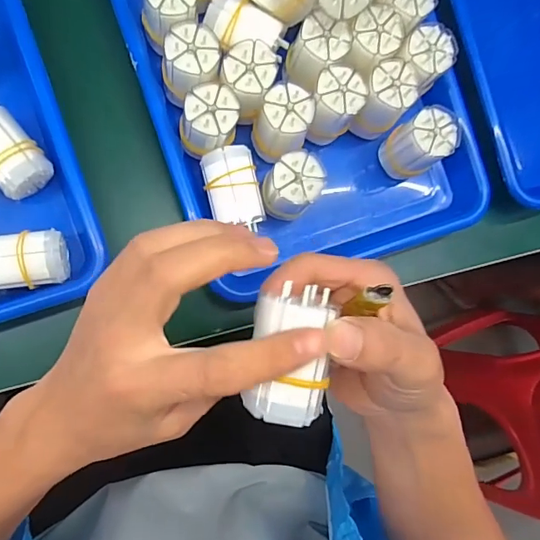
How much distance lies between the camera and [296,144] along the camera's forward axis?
0.362m

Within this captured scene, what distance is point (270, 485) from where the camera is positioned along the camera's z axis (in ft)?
1.531

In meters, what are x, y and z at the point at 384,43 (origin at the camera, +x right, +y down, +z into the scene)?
(0.082, -0.165, 0.357)

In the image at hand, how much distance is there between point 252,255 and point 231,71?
0.615 ft

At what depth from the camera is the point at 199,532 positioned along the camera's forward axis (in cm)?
36.2

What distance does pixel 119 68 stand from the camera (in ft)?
1.271

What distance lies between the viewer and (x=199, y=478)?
0.453 metres

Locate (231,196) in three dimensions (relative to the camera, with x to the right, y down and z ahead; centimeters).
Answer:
(-2.9, -5.4, 34.5)

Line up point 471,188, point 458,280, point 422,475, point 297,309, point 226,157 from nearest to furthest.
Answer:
1. point 297,309
2. point 422,475
3. point 226,157
4. point 471,188
5. point 458,280

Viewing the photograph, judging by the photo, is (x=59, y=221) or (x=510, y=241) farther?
(x=510, y=241)

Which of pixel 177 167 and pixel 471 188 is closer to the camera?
pixel 177 167

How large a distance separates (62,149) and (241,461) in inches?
13.65

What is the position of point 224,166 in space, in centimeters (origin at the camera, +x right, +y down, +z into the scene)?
(-3.4, -7.5, 34.4)

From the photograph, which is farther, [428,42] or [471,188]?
[471,188]

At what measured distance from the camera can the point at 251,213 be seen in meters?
0.350

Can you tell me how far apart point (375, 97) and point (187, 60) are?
13.8 centimetres

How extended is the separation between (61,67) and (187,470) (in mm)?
388

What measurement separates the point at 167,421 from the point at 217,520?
21.3cm

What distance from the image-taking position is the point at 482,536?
33.0 cm

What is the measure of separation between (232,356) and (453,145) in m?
0.262

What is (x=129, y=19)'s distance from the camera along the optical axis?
0.353m

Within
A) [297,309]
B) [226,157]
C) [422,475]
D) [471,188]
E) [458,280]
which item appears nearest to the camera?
[297,309]

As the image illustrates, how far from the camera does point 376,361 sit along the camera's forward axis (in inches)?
8.33
